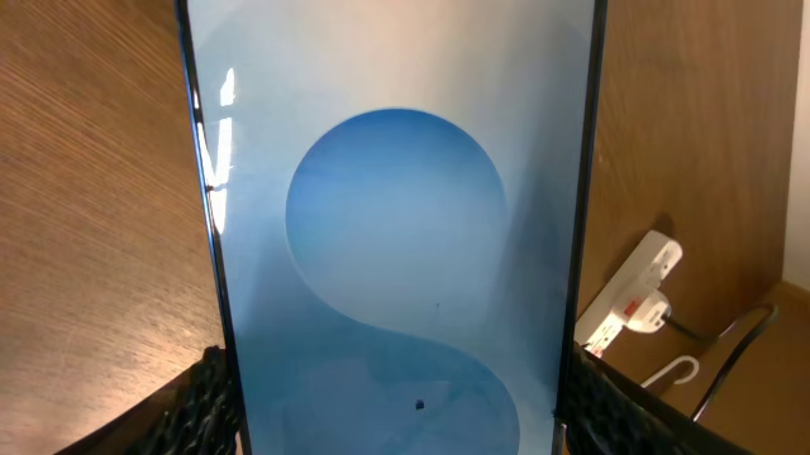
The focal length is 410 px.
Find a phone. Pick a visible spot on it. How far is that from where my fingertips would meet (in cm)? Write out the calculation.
Where the fingertips would meet: pixel (401, 373), depth ≈ 9.5 cm
Phone: pixel (395, 114), depth ≈ 7.9 cm
Forward = object depth − fingertip depth = 7.9 − 9.5 = -1.6 cm
Right of the fingertips ≈ -0.1 cm
Down from the fingertips ≈ -5.6 cm
Straight-line distance = √(forward² + right² + down²) = √((-1.6)² + (-0.1)² + (-5.6)²) = 5.8 cm
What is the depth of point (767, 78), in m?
0.427
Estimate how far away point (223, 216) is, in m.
0.083
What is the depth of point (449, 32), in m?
0.076
